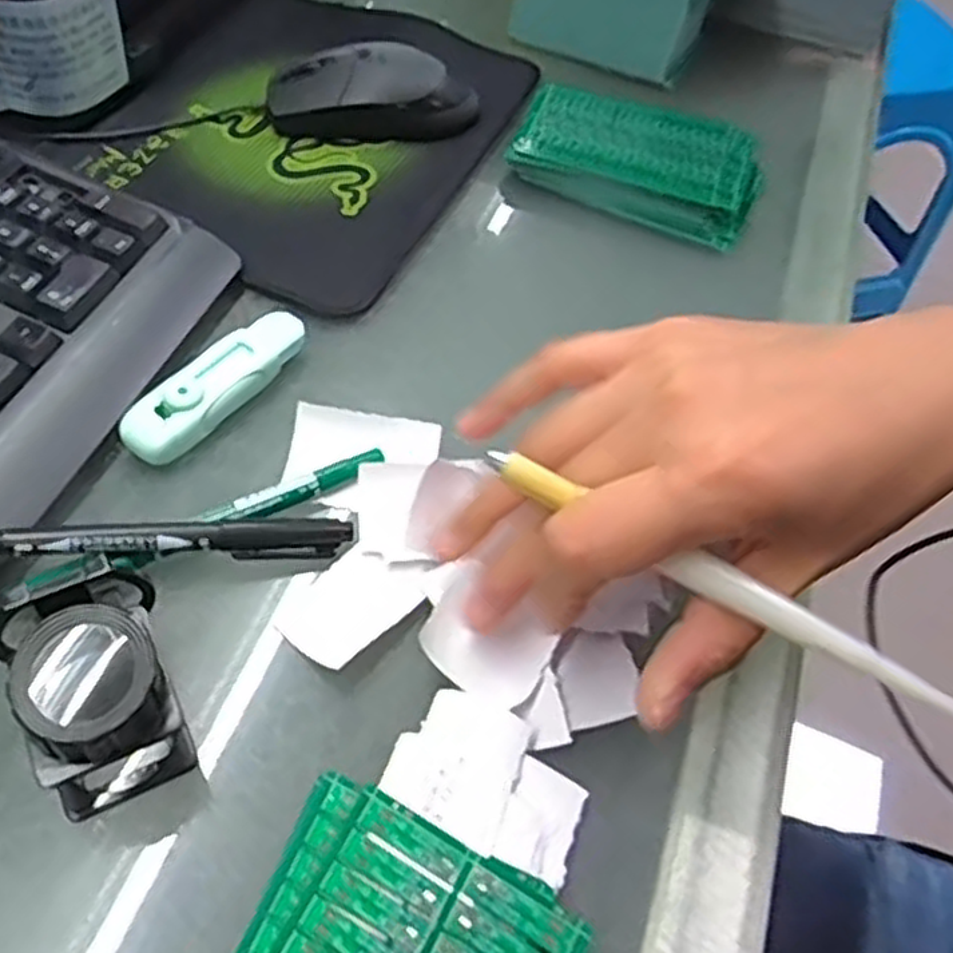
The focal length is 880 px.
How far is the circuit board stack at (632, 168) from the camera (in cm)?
45.9
